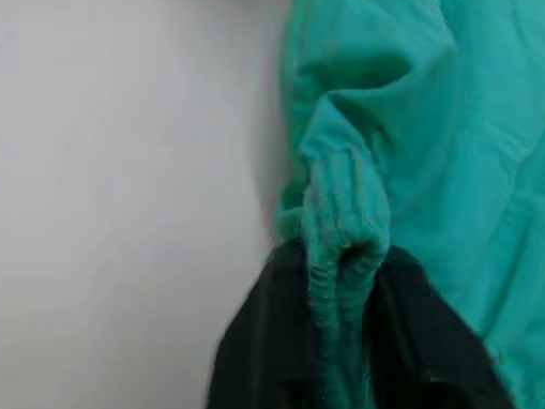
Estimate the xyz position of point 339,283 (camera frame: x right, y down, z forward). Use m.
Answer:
(0.012, 0.014, 0.074)

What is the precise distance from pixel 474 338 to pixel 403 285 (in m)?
0.014

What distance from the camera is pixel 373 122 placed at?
0.309 feet

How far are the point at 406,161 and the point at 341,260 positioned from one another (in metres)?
0.040

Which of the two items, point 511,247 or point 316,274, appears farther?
point 511,247

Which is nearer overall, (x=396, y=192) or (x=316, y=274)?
(x=316, y=274)

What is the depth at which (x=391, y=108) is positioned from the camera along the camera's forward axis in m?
0.094

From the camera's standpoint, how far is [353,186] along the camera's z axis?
0.077 m

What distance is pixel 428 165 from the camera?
0.335 ft

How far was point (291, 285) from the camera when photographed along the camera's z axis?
0.068 metres

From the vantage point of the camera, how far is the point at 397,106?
9.4 cm

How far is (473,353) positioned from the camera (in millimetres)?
61

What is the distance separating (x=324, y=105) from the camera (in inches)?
3.63

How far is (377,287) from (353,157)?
0.026 metres

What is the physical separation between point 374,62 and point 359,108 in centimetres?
1.2

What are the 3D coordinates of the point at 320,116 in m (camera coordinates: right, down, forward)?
(0.010, -0.019, 0.091)

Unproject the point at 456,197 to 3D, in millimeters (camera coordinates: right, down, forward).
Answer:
(48, -2, 108)

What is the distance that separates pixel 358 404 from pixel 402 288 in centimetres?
2.7

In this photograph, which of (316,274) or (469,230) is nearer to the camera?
(316,274)

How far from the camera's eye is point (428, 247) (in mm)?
103

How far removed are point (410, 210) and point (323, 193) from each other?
0.124 ft
